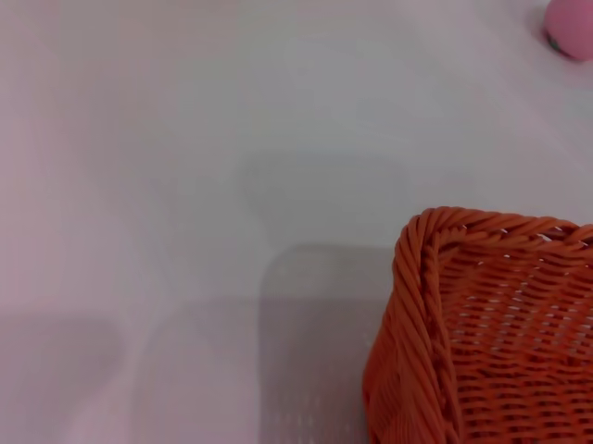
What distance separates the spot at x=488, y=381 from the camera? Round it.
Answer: Estimated at 25 centimeters.
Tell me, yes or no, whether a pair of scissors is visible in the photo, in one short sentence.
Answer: No, there are no scissors visible in the photo.
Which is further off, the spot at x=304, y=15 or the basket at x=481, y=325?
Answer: The spot at x=304, y=15 is more distant.
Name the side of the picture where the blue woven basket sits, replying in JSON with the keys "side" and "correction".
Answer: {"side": "right", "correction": "The woven basket is orange-red, not blue."}
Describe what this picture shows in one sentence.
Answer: An orange-red woven basket sits at the lower right on a pale surface with soft shadows, and part of a rounded pink object shows in the top right corner.
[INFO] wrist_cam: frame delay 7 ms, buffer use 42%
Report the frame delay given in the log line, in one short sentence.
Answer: The frame delay is 7 ms.
